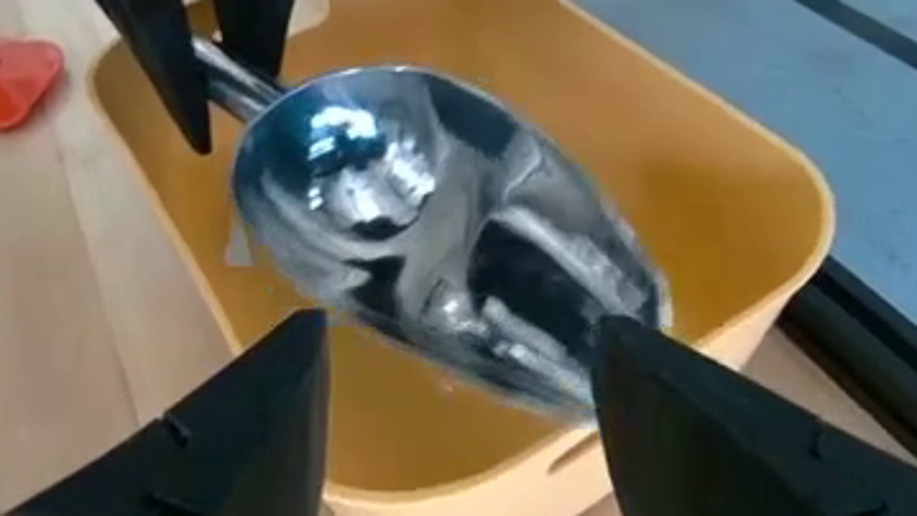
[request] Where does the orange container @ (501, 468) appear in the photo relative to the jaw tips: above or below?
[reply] below
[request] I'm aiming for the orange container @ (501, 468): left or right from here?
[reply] right
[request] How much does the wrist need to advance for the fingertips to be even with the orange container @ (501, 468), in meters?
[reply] 0.041 m
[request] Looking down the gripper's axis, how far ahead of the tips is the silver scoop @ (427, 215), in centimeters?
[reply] 6.5 cm
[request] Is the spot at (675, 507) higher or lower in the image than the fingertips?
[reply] lower
